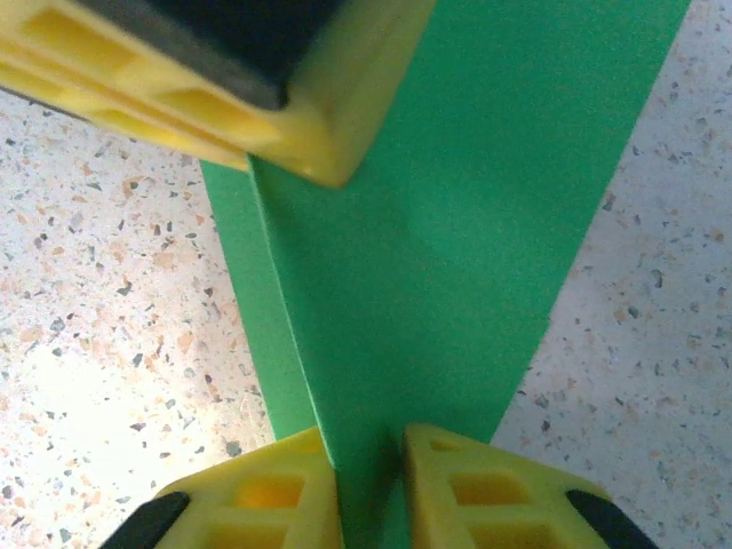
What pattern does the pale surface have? It is covered in small, irregular specks in grey, brown and tan.
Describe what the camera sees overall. A green, sheet-like item with a fold or overlapping edge lies across a pale speckled surface. Yellow finger-like parts with dark pads and hollow sections reach in from the top left and the bottom. A bright patch of light shows on the left side.
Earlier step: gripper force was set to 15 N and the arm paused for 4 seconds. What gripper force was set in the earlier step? The gripper force was set to 15 N.
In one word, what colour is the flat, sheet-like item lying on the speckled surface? Green
From the wrist camera view, is the point at (458, 230) on the gripper's left side? Reply YES or NO. NO.
